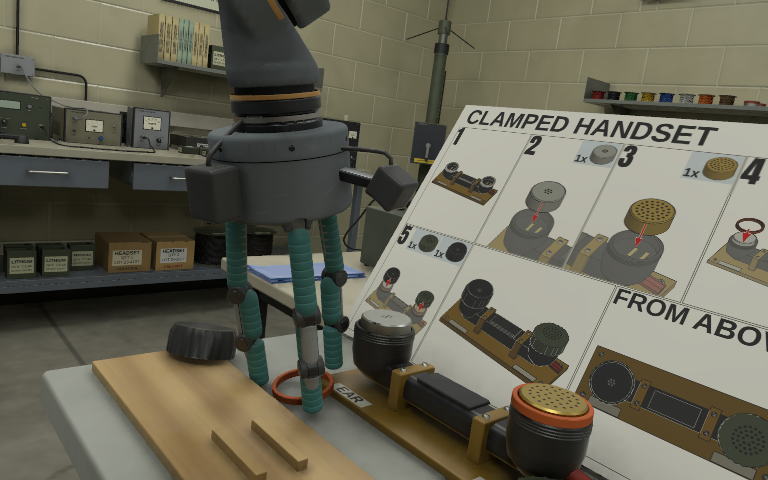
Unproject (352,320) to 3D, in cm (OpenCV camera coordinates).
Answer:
(-3.4, 8.7, 63.2)

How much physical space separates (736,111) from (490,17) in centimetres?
188.5

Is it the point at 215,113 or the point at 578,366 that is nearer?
the point at 578,366

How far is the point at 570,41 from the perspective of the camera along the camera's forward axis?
3.691m

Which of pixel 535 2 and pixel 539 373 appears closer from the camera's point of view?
pixel 539 373

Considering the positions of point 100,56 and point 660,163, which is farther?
point 100,56

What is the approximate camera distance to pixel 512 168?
0.599m

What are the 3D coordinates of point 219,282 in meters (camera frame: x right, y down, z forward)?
(-1.034, 0.267, 3.686)

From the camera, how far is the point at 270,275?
48.18 inches

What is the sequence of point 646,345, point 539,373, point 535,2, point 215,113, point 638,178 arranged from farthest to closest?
point 535,2
point 215,113
point 638,178
point 539,373
point 646,345

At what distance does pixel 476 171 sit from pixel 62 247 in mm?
2559

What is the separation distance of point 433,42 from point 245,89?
4288mm

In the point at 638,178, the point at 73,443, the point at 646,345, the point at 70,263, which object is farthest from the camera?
the point at 70,263

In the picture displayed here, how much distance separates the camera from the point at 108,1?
2.952 metres

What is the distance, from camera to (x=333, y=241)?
0.476m

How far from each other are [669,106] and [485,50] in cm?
155.6

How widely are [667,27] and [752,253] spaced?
10.911ft

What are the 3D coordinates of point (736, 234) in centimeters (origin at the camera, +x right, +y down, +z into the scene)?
(26.1, -0.4, 43.5)

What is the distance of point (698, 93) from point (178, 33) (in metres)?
2.743

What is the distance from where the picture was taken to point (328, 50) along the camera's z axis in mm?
3845

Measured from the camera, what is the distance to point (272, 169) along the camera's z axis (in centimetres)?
38.1

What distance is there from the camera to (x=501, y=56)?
4.094m

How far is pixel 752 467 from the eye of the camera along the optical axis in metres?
0.362
